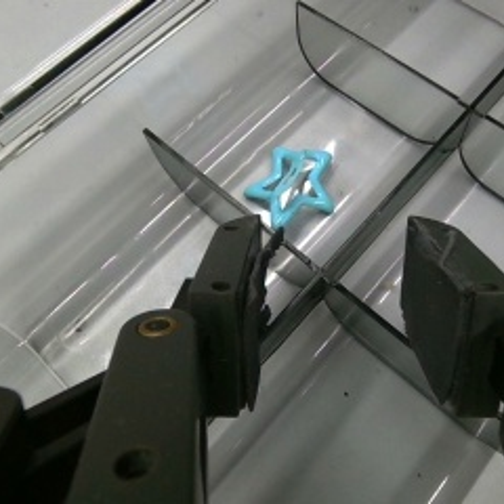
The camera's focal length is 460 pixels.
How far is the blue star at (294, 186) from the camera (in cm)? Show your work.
True span ≈ 2.2 cm
Edges: (246, 189), (322, 185)
Apparent span = √((322 − 246)² + (189 − 185)²) = 76 px
Depth = focal length × true span / apparent span = 460 × 2.2 / 76 = 13.3 cm
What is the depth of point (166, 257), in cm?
13.0
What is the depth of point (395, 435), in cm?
11.0
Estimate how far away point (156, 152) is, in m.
0.122
